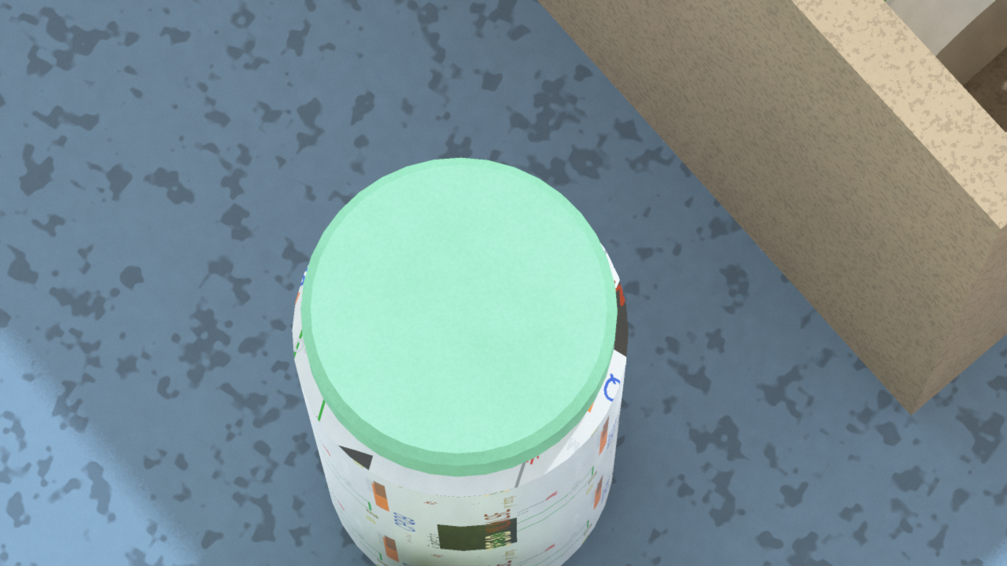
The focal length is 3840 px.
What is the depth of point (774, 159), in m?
0.816
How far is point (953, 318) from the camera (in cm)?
78.4
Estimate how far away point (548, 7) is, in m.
0.895
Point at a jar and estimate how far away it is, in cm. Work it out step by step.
Location: (462, 367)
Endpoints: (295, 362), (625, 362)
Size in the image = 625 - 295 = 330 px
True size ≈ 6.4 cm
Distance from the camera = focal length × true size / size in the image = 3840 × 6.4 / 330 = 74.5 cm
